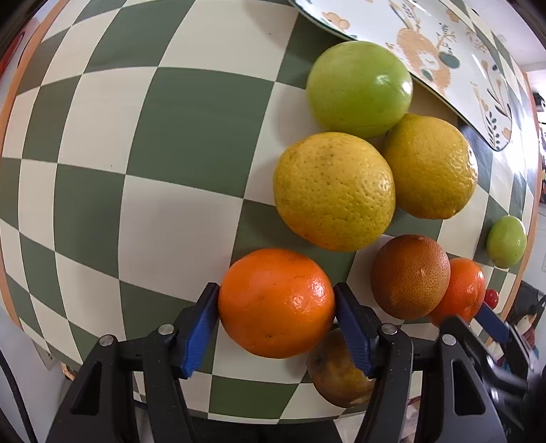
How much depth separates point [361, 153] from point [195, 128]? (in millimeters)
35
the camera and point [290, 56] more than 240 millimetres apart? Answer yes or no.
No.
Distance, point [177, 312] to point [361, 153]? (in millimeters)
157
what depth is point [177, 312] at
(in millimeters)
142
